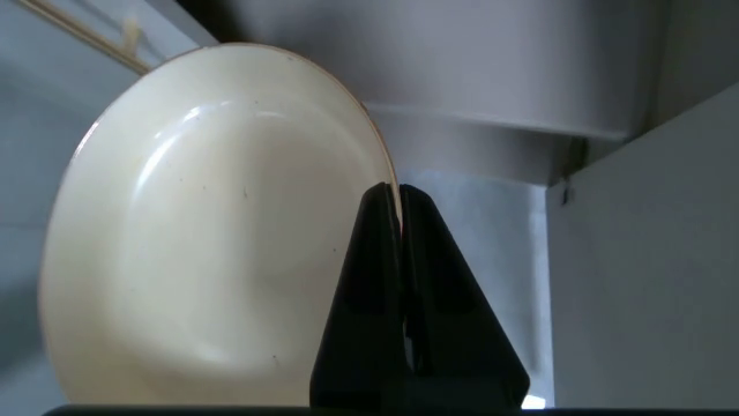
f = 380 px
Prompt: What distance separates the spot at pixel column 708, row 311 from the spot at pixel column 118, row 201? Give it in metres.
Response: 0.352 metres

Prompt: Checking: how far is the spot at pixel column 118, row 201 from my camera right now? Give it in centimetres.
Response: 17.1 centimetres

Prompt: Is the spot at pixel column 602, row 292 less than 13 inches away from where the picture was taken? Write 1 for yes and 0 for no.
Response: 0

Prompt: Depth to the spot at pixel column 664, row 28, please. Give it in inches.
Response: 14.8 inches

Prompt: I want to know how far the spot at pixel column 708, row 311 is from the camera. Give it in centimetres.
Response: 24.5 centimetres

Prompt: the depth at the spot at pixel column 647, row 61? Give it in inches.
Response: 14.8 inches

